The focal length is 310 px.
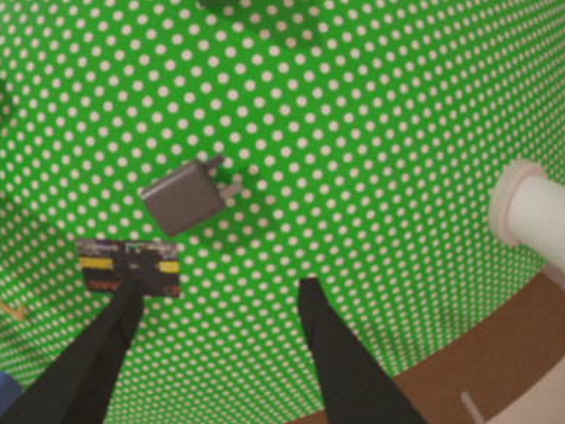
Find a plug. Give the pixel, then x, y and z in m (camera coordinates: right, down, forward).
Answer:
[187,195], at (-0.060, -0.010, 0.188)

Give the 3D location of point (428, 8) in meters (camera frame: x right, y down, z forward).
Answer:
(0.122, -0.154, 0.188)

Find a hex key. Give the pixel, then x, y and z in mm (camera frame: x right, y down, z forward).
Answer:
[3,305], at (-279, 104, 214)

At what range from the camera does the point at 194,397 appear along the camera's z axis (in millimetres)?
298

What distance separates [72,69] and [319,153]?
18.7 centimetres

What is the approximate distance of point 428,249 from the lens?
0.27 m

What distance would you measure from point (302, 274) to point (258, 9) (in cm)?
20.2

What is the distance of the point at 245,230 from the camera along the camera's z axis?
22.9cm

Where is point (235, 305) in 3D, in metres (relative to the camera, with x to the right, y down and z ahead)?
(-0.039, 0.080, 0.254)

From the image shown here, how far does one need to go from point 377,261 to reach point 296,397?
19.4cm

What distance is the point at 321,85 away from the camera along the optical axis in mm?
199

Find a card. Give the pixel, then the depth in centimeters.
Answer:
[130, 264], 22.3 centimeters

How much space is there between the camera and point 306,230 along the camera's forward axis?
0.780 ft

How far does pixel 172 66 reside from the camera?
0.578 feet

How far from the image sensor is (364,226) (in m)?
0.25

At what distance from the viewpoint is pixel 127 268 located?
0.734ft
